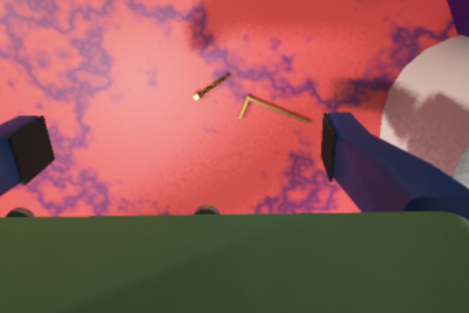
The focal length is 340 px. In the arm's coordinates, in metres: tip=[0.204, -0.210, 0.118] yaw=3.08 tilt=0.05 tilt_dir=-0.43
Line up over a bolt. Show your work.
Bolt: pixel (209, 88)
Going straight down, the gripper lands at: (222, 77)
Error right in the picture ≈ -0.009 m
Error up in the picture ≈ -0.007 m
Picture right, in the arm's axes = (cos(yaw), sin(yaw)) = (cos(3.08), sin(3.08)) = (-0.998, 0.062)
Picture up, in the arm's axes = (-sin(yaw), cos(yaw)) = (-0.062, -0.998)
Move = error right × picture right + error up × picture up = -0.009 × (-0.998, 0.062) + (-0.007) × (-0.062, -0.998) = (0.009, 0.006) m
New position = tip + move = (0.204, -0.210) + (0.009, 0.006) = (0.213, -0.204) m
Length of the move = √(0.009² + 0.006²) = 0.011 m
Lined up before moving (within 0.02 m)? 0.011 < 0.02, so yes
